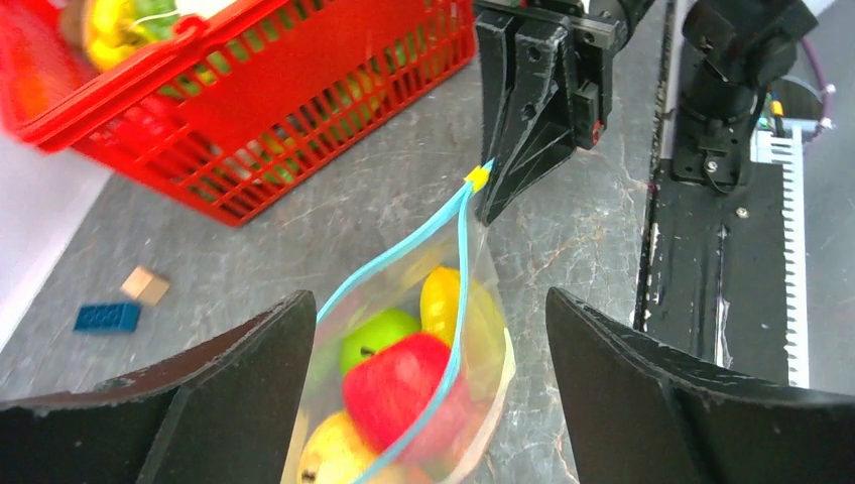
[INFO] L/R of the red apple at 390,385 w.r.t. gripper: left
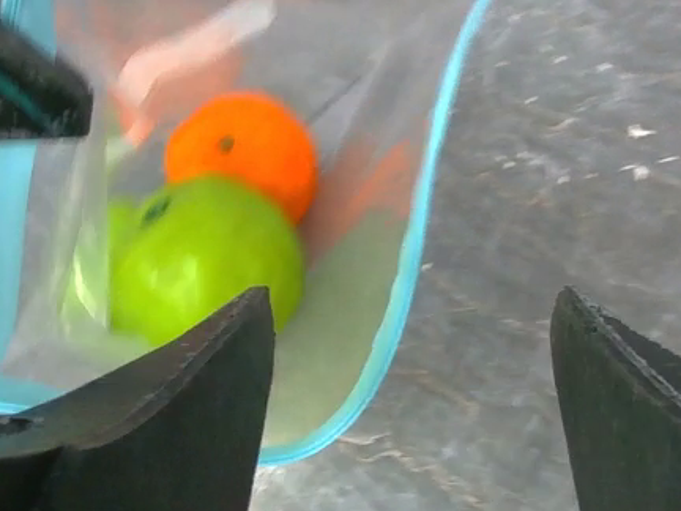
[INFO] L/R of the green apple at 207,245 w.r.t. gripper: left
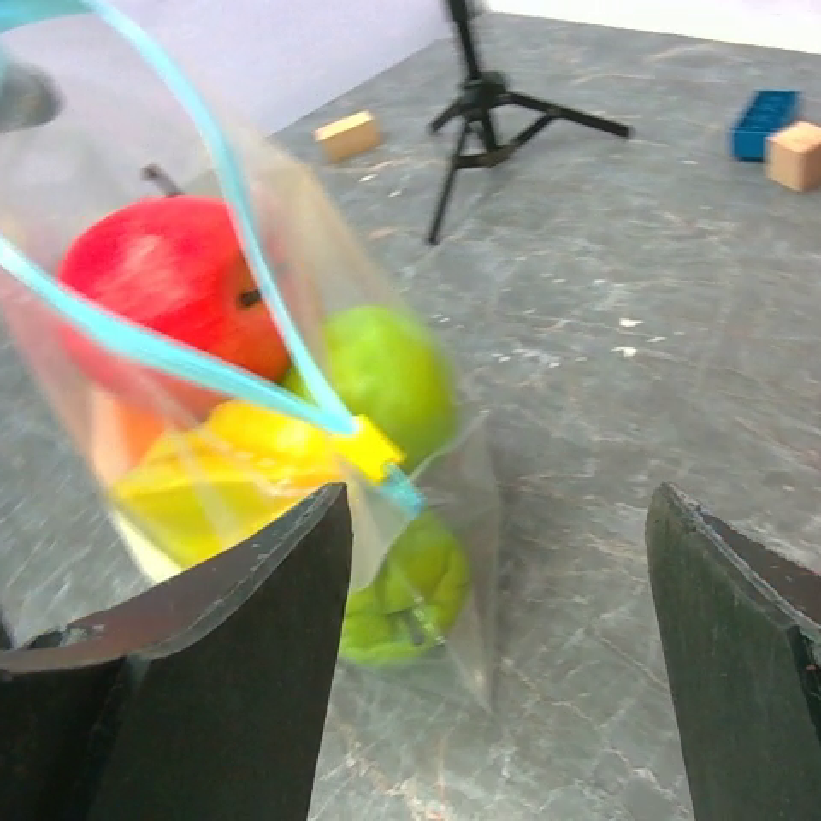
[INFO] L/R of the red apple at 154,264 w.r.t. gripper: left
